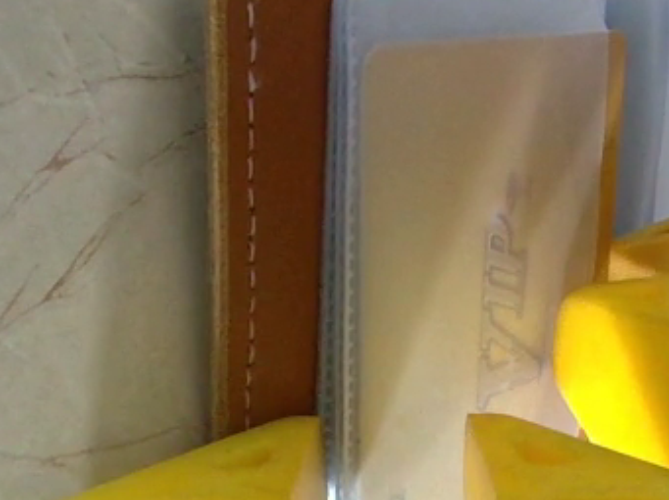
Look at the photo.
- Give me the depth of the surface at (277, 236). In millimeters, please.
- Roughly 83 millimeters from the viewpoint.
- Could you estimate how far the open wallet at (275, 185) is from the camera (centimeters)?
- It's 8.1 centimeters away.
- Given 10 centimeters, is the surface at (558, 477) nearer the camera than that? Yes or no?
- yes
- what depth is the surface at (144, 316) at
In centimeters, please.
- 8.2 centimeters, roughly.
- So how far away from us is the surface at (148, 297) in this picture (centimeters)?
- Estimated at 8.1 centimeters.
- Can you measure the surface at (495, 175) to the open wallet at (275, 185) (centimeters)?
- The distance is about 3.4 centimeters.
